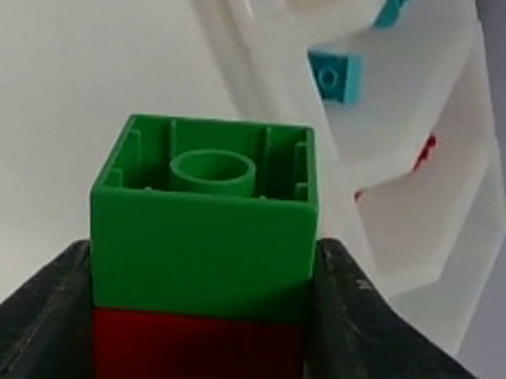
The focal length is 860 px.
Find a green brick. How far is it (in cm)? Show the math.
Position in the image: (201, 201)
Opposite edges: (90, 208), (316, 226)
Size in pixels = √((316 - 90)² + (226 - 208)²) = 227 px
Actual size ≈ 3.1 cm
Depth = focal length × actual size / size in pixels = 860 × 3.1 / 227 = 11.7 cm
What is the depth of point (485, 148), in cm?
67.4
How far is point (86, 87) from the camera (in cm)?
40.3
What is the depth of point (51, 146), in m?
0.390
